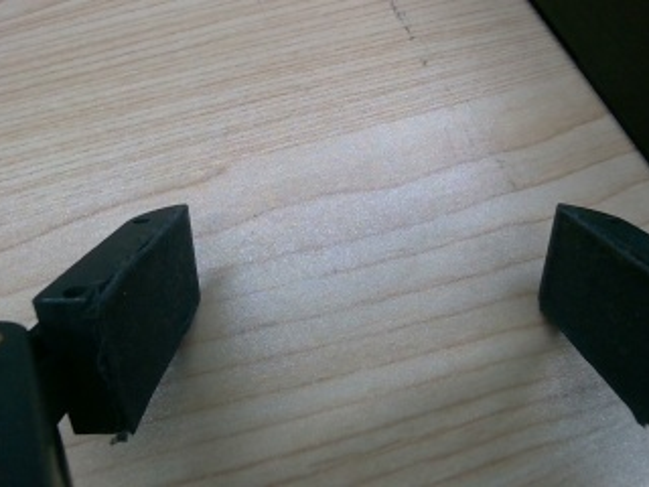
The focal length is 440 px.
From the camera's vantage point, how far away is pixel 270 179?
4.47 inches

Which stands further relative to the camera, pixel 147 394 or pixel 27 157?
pixel 27 157

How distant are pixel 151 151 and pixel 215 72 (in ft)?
0.10

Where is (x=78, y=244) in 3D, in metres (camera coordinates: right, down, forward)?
(-0.059, 0.000, 0.107)

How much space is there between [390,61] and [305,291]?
74mm

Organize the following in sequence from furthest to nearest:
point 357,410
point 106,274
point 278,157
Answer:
1. point 278,157
2. point 357,410
3. point 106,274

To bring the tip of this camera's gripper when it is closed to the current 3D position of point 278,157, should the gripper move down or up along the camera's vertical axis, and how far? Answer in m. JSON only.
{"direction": "up", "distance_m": 0.025}

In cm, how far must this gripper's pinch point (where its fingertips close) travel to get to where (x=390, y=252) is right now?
0.7

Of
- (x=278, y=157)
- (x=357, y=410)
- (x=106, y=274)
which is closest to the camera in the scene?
(x=106, y=274)

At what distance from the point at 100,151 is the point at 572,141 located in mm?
127

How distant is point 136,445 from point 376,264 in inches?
2.47

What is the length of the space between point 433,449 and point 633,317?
4.5cm

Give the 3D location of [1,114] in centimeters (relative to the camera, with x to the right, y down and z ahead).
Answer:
(-8.9, -3.6, 12.4)

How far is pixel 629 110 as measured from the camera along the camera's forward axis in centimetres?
11.3

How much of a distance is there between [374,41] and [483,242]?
7.1cm

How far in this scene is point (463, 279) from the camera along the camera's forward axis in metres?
0.10

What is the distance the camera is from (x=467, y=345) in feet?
0.31

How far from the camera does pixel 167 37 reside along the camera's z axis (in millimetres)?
135

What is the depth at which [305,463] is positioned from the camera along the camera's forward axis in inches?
3.41

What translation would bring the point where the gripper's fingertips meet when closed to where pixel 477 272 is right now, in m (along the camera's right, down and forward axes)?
(0.022, 0.005, -0.009)

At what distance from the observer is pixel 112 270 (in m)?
0.07

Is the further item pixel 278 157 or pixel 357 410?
pixel 278 157

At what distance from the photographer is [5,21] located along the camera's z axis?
0.14m

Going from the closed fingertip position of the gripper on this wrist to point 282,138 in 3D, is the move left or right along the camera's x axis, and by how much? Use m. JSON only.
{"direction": "left", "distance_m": 0.025}

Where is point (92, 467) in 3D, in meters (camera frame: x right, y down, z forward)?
(-0.046, 0.044, 0.088)

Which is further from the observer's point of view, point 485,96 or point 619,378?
point 485,96

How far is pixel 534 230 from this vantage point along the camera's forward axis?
0.347 ft
